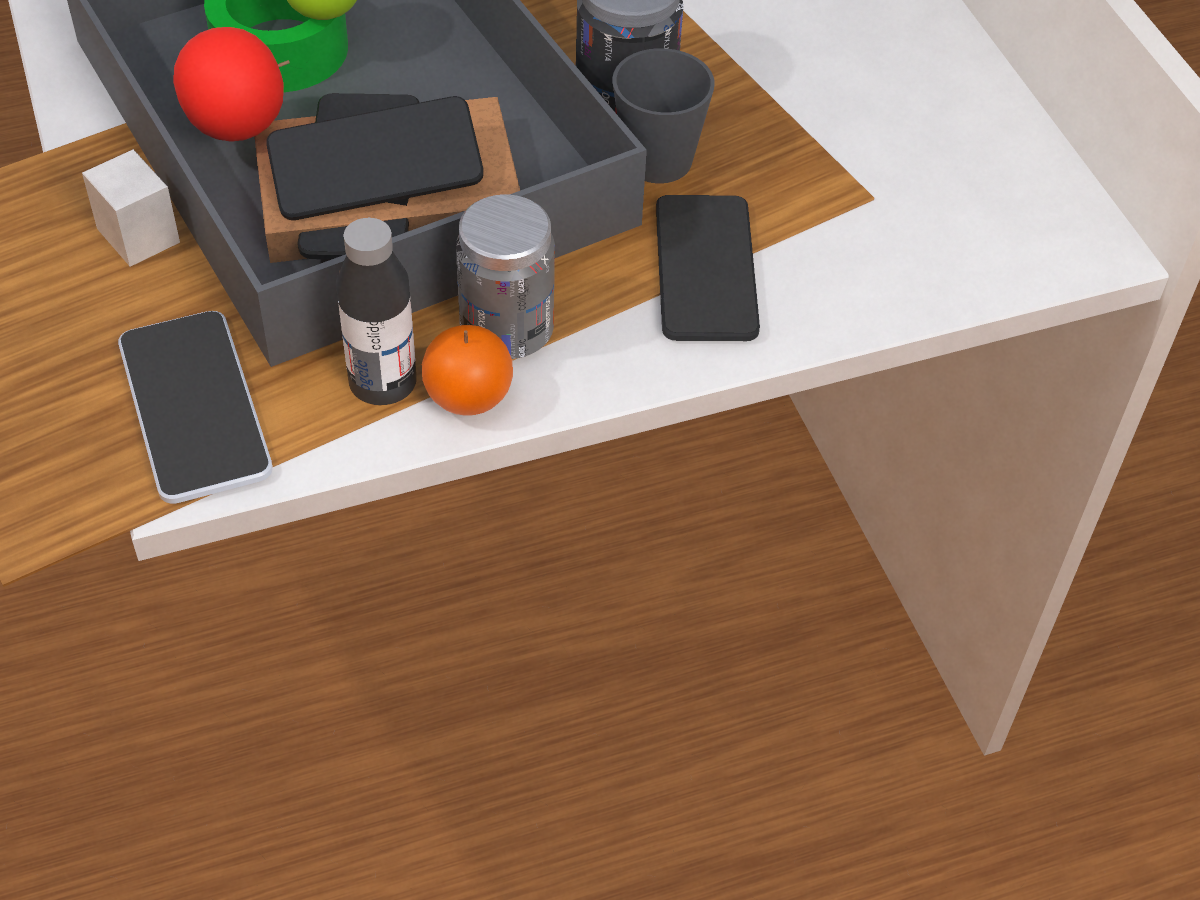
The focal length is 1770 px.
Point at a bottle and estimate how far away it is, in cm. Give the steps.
Pixel: (375, 315)
Endpoints: (340, 314), (410, 308)
Size in pixels = √((410 − 340)² + (314 − 308)²) = 70 px
Real size ≈ 4.6 cm
Depth = focal length × real size ÷ size in pixels = 1770 × 4.6 ÷ 70 = 116.3 cm
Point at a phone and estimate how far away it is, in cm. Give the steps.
Pixel: (706, 268)
Endpoints: (659, 270), (753, 265)
Size in pixels = √((753 − 659)² + (270 − 265)²) = 94 px
Real size ≈ 7.0 cm
Depth = focal length × real size ÷ size in pixels = 1770 × 7.0 ÷ 94 = 131.8 cm
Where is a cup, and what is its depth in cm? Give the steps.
Pixel: (664, 91)
Endpoints: (664, 48), (664, 182)
Size in pixels = 182 − 48 = 134 px
Real size ≈ 10.0 cm
Depth = focal length × real size ÷ size in pixels = 1770 × 10.0 ÷ 134 = 132.1 cm
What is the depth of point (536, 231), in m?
1.173
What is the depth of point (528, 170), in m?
1.358
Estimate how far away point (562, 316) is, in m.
1.268
